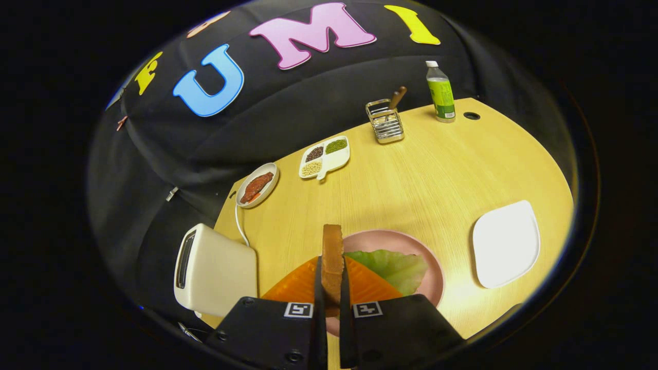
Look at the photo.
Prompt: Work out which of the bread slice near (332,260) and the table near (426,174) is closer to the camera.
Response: The bread slice

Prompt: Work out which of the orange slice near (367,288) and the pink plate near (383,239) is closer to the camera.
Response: The orange slice

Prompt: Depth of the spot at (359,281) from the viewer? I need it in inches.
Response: About 3.9 in

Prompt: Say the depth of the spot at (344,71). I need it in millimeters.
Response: About 424 mm

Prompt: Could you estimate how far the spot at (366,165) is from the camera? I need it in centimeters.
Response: About 39.1 cm

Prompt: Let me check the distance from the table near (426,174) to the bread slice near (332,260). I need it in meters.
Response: About 0.271 m

